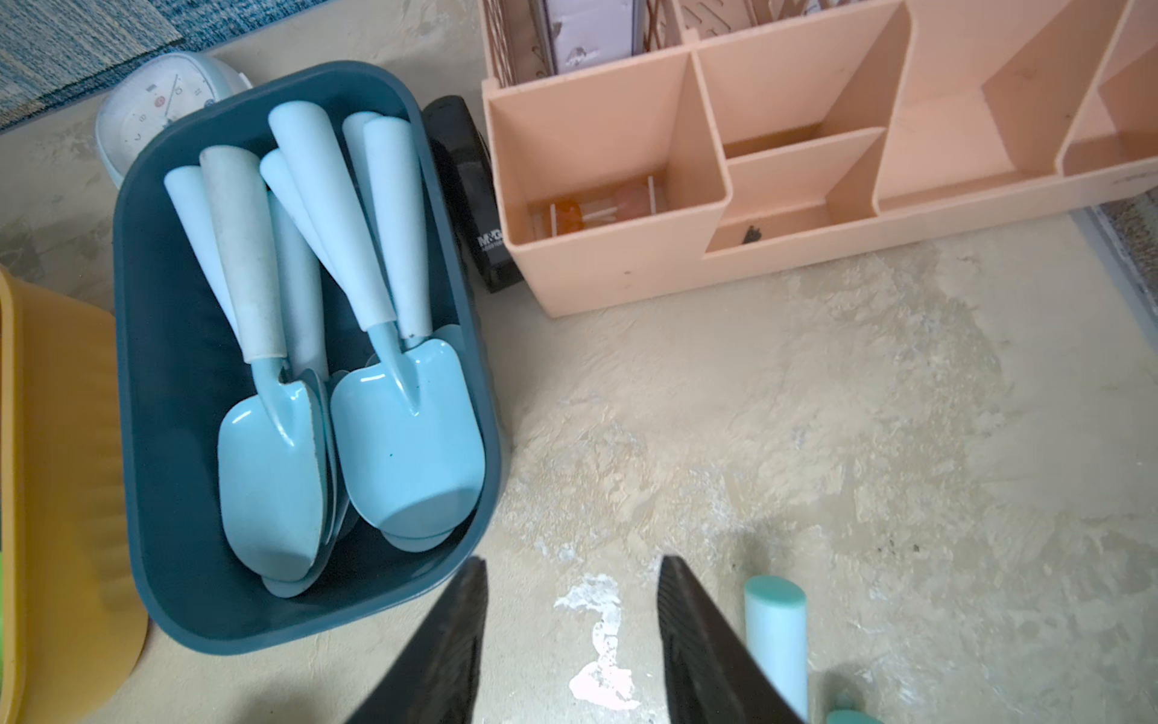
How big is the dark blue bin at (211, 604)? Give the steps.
True size: about 24.6 cm
Edges: (222, 102), (347, 622)
Size in the image = sqrt((347 - 222)^2 + (622 - 102)^2) = 535 px
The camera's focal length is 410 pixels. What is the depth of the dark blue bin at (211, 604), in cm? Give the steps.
Distance = focal length * true size / size in the image = 410 * 24.6 / 535 = 18.9 cm
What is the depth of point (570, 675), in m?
0.207
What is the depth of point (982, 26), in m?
0.170
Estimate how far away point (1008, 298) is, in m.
0.219
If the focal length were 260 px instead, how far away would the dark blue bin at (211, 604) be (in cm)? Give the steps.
Distance = focal length * true size / size in the image = 260 * 24.6 / 535 = 12.0 cm
